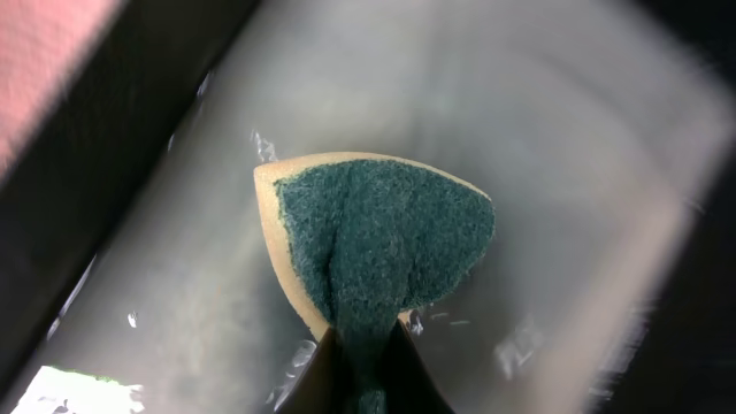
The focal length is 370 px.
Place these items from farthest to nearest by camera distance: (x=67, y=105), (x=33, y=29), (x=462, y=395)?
(x=462, y=395), (x=33, y=29), (x=67, y=105)

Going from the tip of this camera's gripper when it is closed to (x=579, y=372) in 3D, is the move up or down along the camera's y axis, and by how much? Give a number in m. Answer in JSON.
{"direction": "down", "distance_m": 0.027}

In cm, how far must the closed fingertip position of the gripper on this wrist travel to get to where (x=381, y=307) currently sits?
1.9

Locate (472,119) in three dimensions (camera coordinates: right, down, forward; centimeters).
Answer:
(3.4, -3.0, 12.4)

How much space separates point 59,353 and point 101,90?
79 mm

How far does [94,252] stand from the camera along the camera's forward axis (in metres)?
0.104

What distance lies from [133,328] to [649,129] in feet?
0.613

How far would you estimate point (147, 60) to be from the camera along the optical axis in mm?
81

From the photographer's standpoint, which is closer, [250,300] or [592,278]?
[250,300]

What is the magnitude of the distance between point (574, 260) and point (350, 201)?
0.096m

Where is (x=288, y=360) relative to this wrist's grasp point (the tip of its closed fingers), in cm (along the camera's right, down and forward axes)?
(-2.4, 1.4, 2.2)

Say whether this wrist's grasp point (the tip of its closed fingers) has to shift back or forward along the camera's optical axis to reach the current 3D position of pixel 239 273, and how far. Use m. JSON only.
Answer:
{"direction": "forward", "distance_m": 0.018}

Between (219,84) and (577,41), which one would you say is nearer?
(219,84)

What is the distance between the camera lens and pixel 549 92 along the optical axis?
12.9 centimetres

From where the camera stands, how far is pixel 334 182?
83 mm

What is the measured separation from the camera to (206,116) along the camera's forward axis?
0.356ft

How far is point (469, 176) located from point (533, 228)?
30mm

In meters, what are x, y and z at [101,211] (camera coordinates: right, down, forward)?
(-0.070, 0.001, 0.097)

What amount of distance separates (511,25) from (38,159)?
0.134 metres

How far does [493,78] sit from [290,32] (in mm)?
68

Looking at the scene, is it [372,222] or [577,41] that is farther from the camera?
[577,41]

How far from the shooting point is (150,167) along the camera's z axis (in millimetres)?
106

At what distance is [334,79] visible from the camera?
0.115 metres

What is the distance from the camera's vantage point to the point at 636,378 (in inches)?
5.14

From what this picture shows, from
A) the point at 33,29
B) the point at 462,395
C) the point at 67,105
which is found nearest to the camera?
the point at 67,105

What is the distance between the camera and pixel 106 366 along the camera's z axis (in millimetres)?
107

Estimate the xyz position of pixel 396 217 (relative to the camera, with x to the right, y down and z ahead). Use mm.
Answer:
(6, 2, 83)
